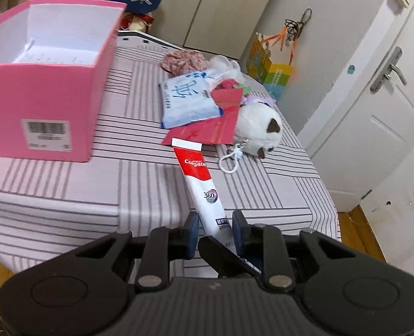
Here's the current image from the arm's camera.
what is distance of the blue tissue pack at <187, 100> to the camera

30.9 cm.

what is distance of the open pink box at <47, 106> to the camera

14.5 cm.

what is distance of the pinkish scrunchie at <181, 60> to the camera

38.8 cm.

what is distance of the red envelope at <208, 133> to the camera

27.5 cm.

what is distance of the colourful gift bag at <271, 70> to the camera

76.1 cm.

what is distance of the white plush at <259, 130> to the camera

28.4 cm.

